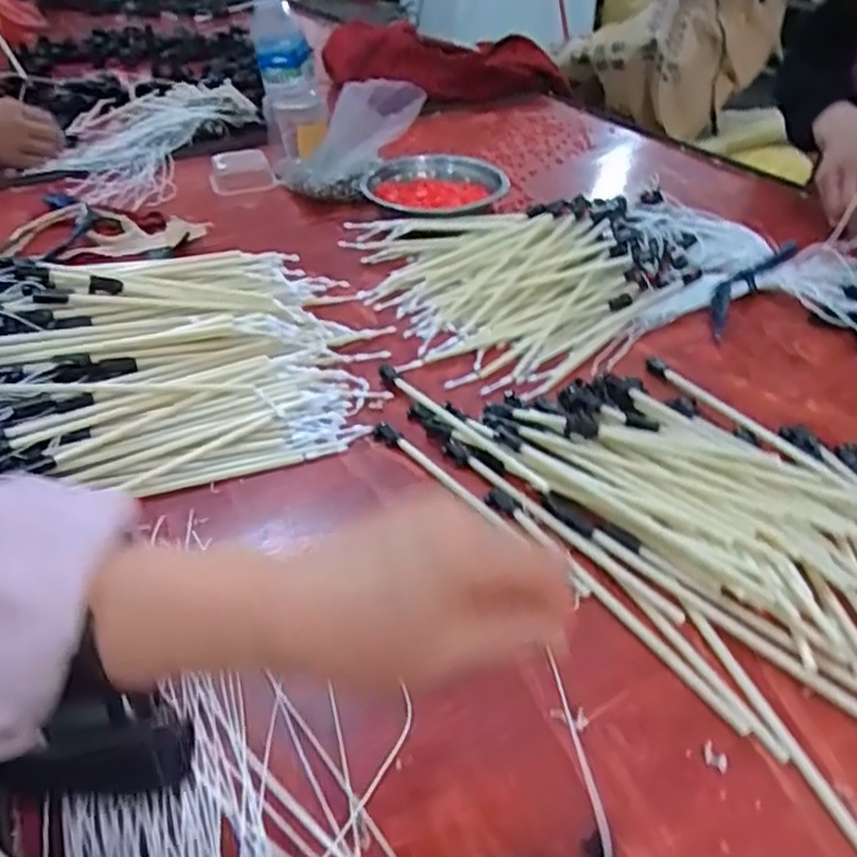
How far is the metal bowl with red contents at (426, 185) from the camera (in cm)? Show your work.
Opposite edges: (359, 186), (510, 186)
Real size ≈ 17.5 cm
Size in the image = 510 - 359 = 151 px
Focal length ≈ 720 px
Distance from the camera = focal length * real size / size in the image = 720 * 17.5 / 151 = 83.4 cm
